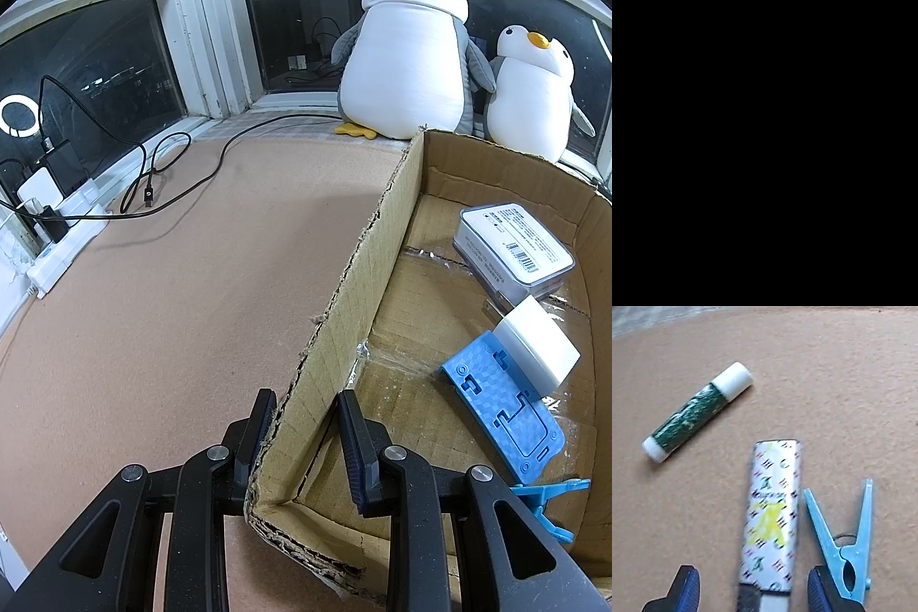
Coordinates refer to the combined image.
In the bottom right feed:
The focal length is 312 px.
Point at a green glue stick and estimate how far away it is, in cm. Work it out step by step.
Location: (697, 422)
Opposite edges: (648, 456), (747, 369)
Size in pixels = sqrt((747 - 648)^2 + (456 - 369)^2) = 132 px
Physical size: about 7.3 cm
Distance from the camera = focal length * physical size / size in pixels = 312 * 7.3 / 132 = 17.3 cm
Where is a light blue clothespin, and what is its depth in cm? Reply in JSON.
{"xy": [857, 554], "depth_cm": 11.5}
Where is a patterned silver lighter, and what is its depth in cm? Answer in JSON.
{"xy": [770, 526], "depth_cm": 13.1}
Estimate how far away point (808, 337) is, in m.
0.173
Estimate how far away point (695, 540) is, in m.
0.153
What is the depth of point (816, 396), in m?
0.157
